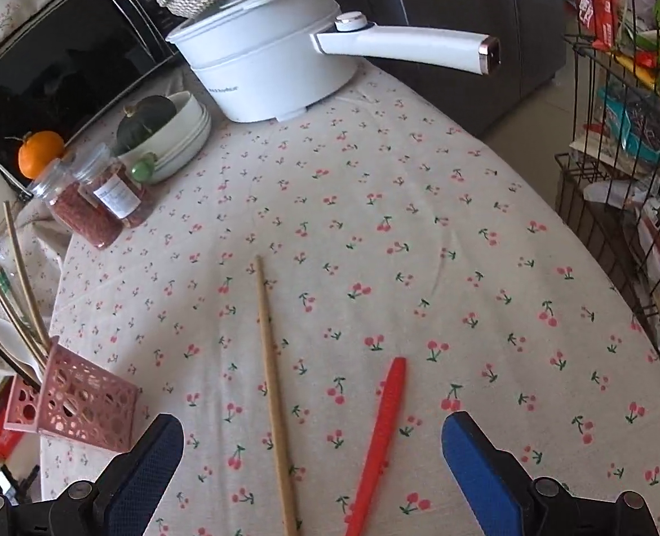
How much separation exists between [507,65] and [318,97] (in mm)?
555

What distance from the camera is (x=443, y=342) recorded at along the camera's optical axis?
213mm

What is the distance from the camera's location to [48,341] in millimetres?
190

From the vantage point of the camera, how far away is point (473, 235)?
0.253 meters

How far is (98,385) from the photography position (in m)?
0.229

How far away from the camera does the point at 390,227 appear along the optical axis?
11.18 inches

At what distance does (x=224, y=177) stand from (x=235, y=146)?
0.220ft

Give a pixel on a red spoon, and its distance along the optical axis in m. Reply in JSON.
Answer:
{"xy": [369, 473], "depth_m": 0.172}

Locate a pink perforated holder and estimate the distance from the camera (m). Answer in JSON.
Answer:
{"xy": [78, 410], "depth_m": 0.199}

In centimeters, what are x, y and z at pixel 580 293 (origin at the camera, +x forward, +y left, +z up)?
(19.6, -17.4, -1.0)

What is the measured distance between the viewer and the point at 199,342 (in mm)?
277

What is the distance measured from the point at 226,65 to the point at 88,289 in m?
0.338

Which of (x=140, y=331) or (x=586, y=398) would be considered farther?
(x=140, y=331)

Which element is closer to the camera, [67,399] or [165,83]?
[67,399]

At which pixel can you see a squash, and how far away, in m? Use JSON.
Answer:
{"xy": [142, 124], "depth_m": 0.407}

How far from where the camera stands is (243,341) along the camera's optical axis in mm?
264

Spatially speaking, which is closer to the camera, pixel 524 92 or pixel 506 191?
pixel 506 191

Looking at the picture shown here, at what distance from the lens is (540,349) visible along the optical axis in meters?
0.186

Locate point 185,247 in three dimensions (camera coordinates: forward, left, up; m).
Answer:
(0.357, 0.157, 0.026)

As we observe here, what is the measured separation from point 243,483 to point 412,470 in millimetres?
113
